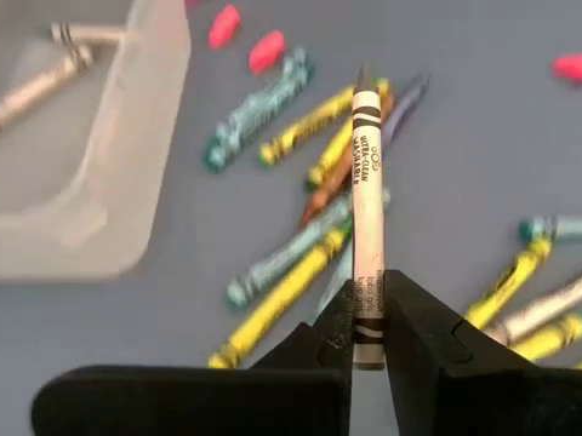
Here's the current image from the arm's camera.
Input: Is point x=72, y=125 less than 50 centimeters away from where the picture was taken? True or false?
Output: true
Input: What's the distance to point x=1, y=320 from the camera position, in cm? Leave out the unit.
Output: 17.6
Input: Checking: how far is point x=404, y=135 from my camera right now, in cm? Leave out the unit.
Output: 20.8
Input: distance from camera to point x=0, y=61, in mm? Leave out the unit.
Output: 248
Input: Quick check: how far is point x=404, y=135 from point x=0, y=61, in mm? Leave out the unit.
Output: 245
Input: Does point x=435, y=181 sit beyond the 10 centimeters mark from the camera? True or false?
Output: true
